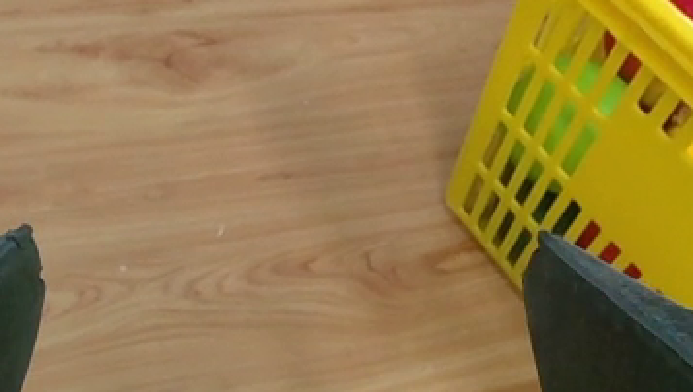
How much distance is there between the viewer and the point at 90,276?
18.78 inches

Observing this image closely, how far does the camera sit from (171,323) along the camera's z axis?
1.559 feet

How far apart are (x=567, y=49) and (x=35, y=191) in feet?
1.039

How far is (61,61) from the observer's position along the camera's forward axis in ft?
1.828

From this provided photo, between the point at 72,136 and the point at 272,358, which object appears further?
the point at 72,136

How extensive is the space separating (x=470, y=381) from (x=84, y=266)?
23.6cm

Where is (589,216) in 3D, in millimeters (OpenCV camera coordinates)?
(130, 10, 464)

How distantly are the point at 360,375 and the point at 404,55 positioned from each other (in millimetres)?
265

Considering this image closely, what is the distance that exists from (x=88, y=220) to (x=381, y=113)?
22.2 cm

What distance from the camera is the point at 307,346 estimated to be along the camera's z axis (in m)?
0.489

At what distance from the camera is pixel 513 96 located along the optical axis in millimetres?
469

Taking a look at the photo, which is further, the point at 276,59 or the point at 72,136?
the point at 276,59

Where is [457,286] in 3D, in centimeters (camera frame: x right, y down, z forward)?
(6.8, 5.6, 53.9)

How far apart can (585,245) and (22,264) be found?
39.6cm

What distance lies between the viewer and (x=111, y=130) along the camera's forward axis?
0.537 metres

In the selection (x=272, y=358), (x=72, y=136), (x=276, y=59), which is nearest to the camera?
(x=272, y=358)

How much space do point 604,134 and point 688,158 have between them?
0.045 metres

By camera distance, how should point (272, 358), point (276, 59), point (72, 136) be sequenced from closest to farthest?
point (272, 358), point (72, 136), point (276, 59)

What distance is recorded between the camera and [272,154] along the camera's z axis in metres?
0.560

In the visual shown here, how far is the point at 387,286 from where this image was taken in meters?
0.525

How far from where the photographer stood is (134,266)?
489mm

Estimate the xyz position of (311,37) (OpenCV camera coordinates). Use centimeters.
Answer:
(-2.8, -12.0, 62.8)
